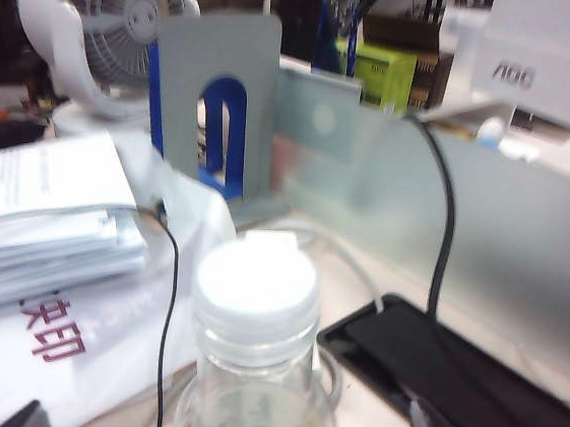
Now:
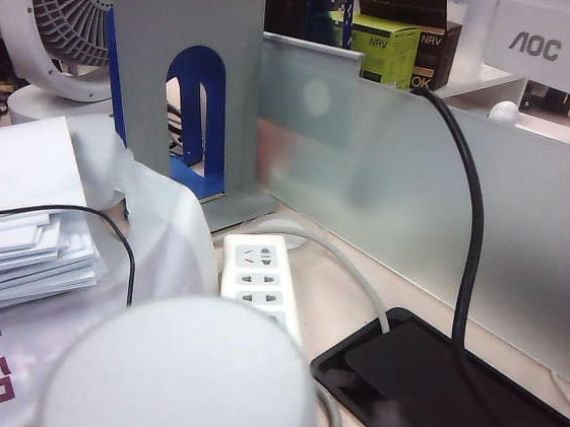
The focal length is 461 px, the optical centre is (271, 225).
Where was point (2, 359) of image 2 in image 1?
[73, 323]
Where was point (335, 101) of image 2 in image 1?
[339, 121]
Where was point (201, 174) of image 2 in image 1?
[223, 181]
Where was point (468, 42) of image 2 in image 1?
[461, 67]
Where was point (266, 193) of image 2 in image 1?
[279, 197]
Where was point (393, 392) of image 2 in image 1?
[384, 356]
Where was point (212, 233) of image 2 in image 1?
[236, 230]
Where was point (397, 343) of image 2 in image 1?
[389, 319]
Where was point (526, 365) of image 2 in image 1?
[497, 341]
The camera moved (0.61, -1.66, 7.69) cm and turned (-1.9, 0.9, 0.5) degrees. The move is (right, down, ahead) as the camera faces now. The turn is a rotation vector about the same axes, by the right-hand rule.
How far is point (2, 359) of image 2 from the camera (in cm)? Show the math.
Same point in image 1: (73, 323)
Lens distortion: small
Without the rotation = (73, 323) rotated by (1.9, -0.9, -0.5) degrees = (66, 309)
Parallax in x = 66 - 2 = 64 px
Pixels from centre = 66 - 271 = -205 px
Depth = (focal length * move right - pixels from centre * move ahead) / parallax = (461 * 0.61 - (-205) * 7.69) / 64 = (281.21 - (-1576.45)) / 64 = 1857.66 / 64 = 29.0 cm
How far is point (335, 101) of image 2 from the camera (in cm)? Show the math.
Same point in image 1: (339, 121)
Lens distortion: small
Without the rotation = (339, 121) rotated by (1.9, -0.9, -0.5) degrees = (331, 104)
Parallax in x = 331 - 335 = -4 px, too small to triangulate
Depth ≈ 42.9 cm
